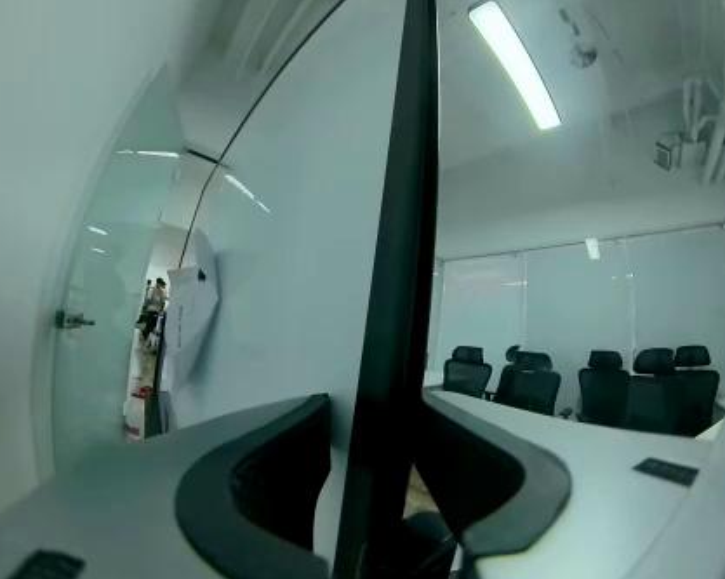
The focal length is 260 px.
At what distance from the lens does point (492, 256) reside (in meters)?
2.97

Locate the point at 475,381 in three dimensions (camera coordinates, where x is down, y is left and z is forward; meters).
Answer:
(0.857, -1.032, 2.248)

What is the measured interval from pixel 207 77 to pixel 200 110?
302 mm

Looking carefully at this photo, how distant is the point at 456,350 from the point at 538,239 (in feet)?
4.99

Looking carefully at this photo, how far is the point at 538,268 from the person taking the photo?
2.56 meters

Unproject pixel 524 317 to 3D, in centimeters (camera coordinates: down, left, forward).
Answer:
(32.0, -175.0, 258.4)

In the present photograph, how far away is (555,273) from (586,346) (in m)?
0.82

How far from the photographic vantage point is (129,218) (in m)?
1.18

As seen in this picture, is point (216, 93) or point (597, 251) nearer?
point (216, 93)

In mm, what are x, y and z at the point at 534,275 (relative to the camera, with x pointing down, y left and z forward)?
(-133, -1895, 2582)

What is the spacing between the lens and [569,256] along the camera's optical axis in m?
2.33

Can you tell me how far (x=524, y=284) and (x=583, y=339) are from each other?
856 mm

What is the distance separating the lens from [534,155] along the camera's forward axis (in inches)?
99.59

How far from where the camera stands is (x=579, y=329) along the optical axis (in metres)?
2.15

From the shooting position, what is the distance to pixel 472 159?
2.91 metres

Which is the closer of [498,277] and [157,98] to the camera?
[157,98]

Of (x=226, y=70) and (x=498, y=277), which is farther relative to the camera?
(x=498, y=277)

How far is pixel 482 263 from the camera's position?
305.3 centimetres

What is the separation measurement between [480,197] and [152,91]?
3386mm

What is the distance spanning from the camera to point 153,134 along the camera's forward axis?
1.11 meters

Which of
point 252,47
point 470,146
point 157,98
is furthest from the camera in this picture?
point 470,146

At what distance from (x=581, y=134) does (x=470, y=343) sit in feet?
8.54

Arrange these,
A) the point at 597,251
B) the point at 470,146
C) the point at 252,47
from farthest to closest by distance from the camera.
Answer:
1. the point at 470,146
2. the point at 597,251
3. the point at 252,47
